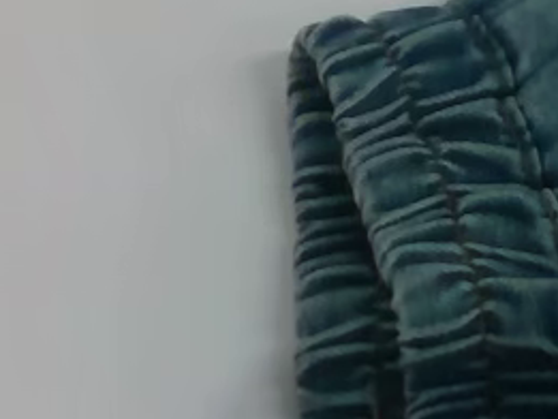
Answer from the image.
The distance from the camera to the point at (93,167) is 30.5 cm.
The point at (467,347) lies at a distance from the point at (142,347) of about 7.0 cm.
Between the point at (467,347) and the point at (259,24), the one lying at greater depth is the point at (259,24).
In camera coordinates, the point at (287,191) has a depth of 29.9 cm.
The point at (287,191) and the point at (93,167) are 4.4 cm apart.
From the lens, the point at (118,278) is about 29.0 cm away.
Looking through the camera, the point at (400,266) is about 26.9 cm away.
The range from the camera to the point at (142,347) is 28.1 cm.
